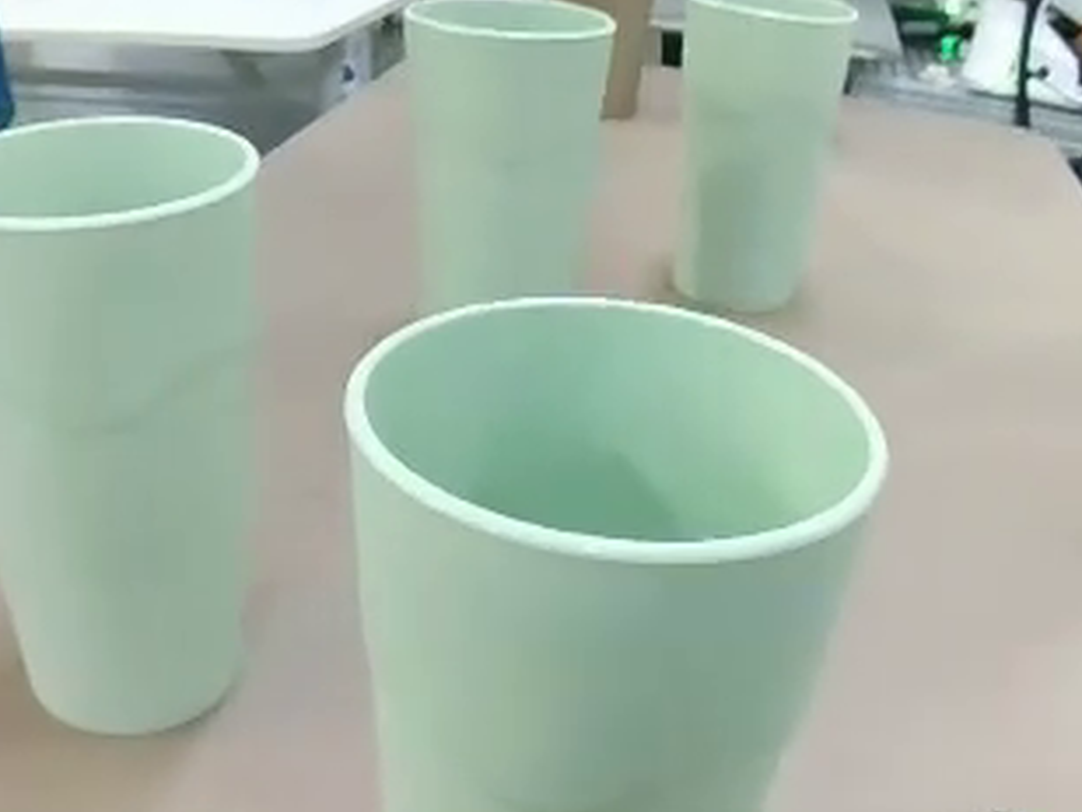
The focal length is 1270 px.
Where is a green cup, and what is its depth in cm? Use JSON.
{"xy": [607, 687], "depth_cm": 18.0}
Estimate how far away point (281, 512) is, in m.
0.47
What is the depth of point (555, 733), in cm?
18.7
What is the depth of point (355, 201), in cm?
76.3
